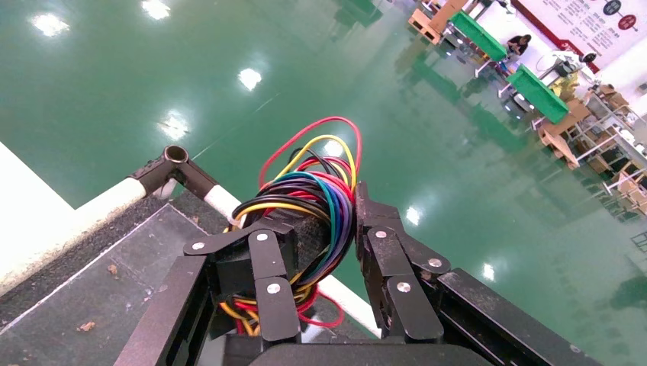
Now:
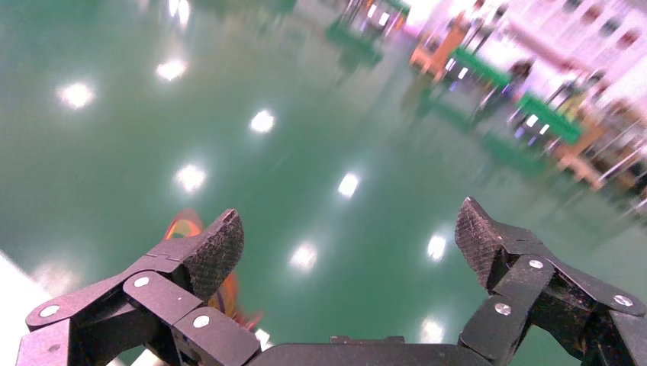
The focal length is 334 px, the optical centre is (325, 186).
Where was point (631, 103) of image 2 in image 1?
[618, 88]
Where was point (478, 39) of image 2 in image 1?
[480, 6]
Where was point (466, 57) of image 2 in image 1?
[466, 24]
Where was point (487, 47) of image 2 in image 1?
[488, 16]
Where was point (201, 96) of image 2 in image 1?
[191, 34]
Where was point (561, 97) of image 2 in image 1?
[553, 75]
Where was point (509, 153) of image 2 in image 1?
[495, 126]
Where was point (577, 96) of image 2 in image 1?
[568, 76]
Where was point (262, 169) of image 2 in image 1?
[250, 114]
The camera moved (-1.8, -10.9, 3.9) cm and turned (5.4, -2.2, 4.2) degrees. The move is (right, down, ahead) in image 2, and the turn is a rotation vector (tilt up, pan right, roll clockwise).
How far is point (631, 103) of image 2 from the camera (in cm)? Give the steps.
In image 1: (618, 88)
Lens distortion: small
With the camera's turn undone = (618, 88) rotated by (-5.4, 2.2, -4.2) degrees = (626, 97)
Parallax in y = 97 - 103 = -6 px, too small to triangulate
Estimated depth ~ 501.3 cm
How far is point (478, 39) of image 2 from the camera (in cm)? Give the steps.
In image 1: (480, 6)
Lens distortion: small
With the camera's turn undone = (480, 6) rotated by (-5.4, 2.2, -4.2) degrees = (476, 31)
Parallax in y = 31 - 39 = -8 px, too small to triangulate
Estimated depth ~ 530.5 cm
